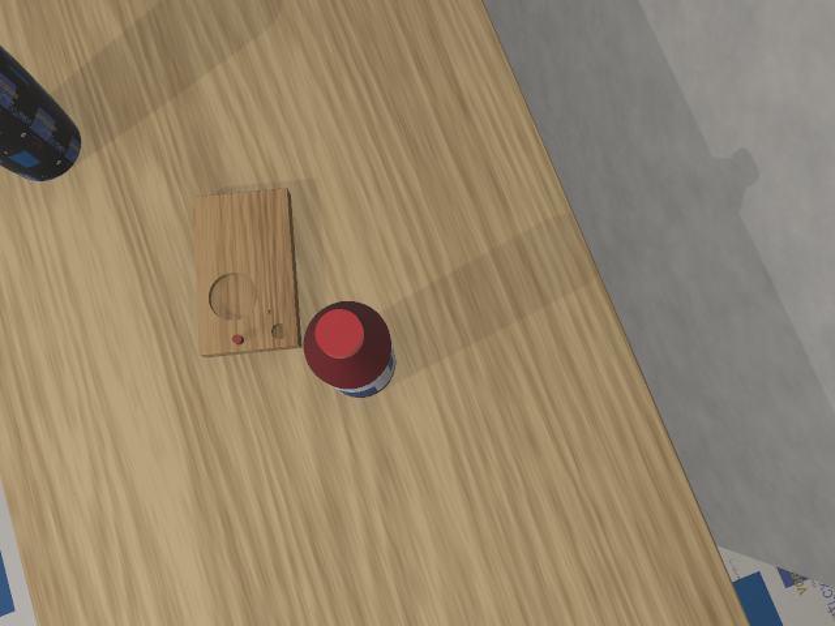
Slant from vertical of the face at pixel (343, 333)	90°
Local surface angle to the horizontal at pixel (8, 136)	89°
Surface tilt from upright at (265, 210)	90°
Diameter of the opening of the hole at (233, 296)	4 centimeters
